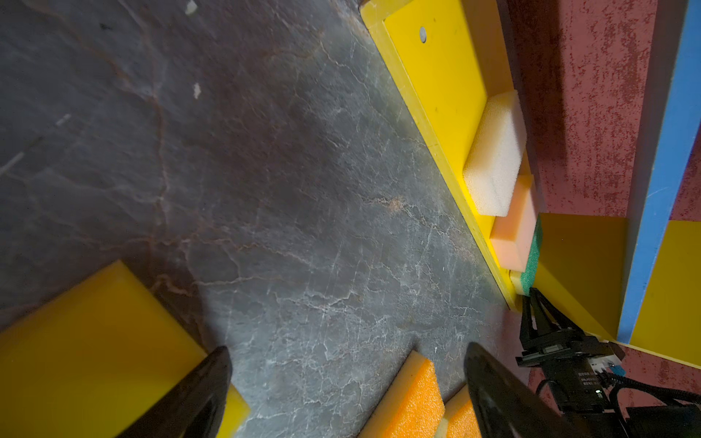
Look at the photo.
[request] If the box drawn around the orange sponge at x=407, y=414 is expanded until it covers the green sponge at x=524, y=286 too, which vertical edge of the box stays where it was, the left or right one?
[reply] Left.
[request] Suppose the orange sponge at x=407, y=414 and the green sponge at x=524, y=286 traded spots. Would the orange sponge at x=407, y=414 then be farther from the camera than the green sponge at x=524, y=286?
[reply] Yes.
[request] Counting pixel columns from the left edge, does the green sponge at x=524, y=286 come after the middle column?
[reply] Yes.
